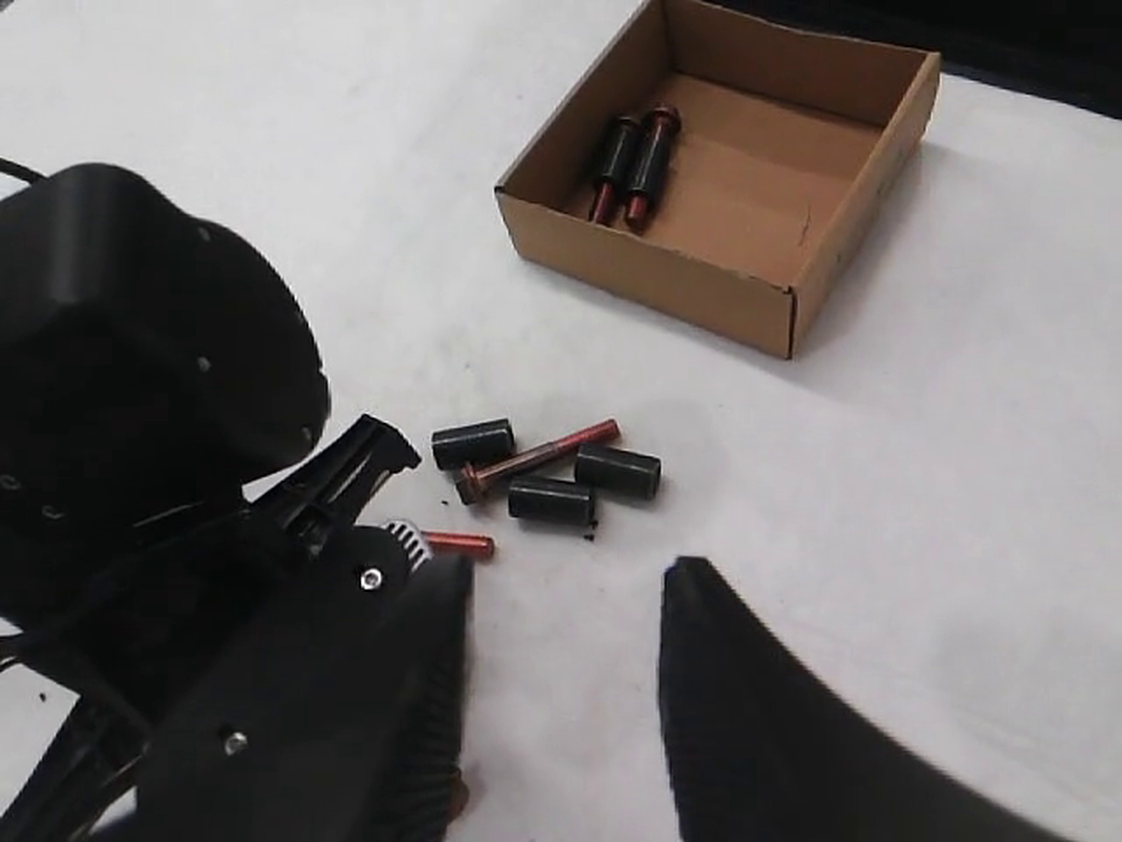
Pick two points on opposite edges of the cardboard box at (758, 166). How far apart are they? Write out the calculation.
Physical size: about 14.9 cm
Endpoints: (569, 92), (874, 212)
Size in the image = sqrt((874 - 569)^2 + (212 - 92)^2) = 328 px
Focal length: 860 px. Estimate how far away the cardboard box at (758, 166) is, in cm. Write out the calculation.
Depth = focal length * physical size / size in the image = 860 * 14.9 / 328 = 39.1 cm
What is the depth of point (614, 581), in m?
0.338
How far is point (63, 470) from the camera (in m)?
0.157
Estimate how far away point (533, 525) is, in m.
0.356
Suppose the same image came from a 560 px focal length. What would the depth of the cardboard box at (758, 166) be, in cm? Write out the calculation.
Depth = focal length * physical size / size in the image = 560 * 14.9 / 328 = 25.4 cm
